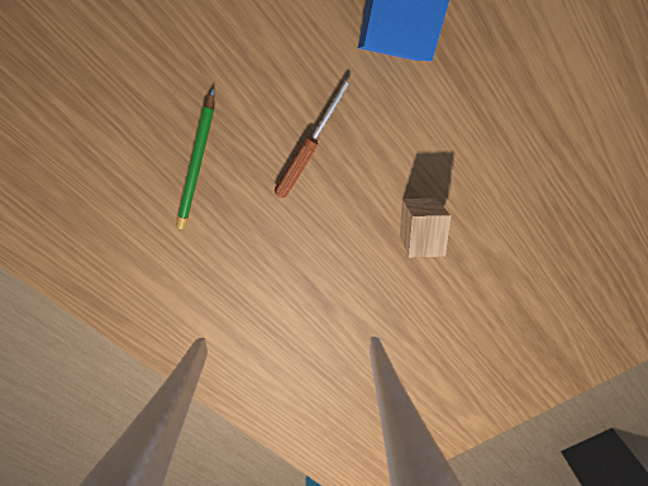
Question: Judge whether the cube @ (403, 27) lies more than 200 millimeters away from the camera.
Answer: Yes.

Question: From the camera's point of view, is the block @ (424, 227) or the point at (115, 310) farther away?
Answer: The point at (115, 310).

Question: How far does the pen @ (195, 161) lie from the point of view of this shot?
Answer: 358 millimeters.

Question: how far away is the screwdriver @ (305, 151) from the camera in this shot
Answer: 351 millimeters.

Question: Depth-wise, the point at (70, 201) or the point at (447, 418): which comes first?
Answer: The point at (70, 201).

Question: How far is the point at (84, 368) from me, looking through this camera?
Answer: 1751 millimeters.

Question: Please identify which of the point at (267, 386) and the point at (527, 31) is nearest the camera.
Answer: The point at (527, 31).

